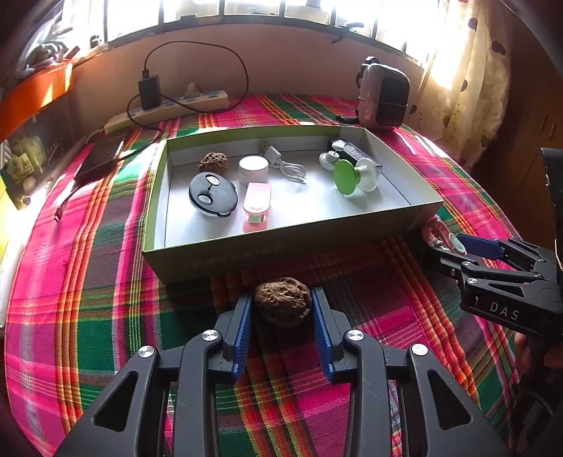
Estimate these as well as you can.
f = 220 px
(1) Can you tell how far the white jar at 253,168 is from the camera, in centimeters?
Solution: 18.1 centimeters
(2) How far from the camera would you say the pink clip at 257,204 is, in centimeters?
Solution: 14.3 centimeters
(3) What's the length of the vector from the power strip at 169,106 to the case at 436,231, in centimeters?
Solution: 45.3 centimeters
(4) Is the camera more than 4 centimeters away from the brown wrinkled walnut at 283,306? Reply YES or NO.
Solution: YES
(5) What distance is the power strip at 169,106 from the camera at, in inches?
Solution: 12.2 inches
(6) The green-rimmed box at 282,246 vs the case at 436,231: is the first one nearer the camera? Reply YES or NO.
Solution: YES
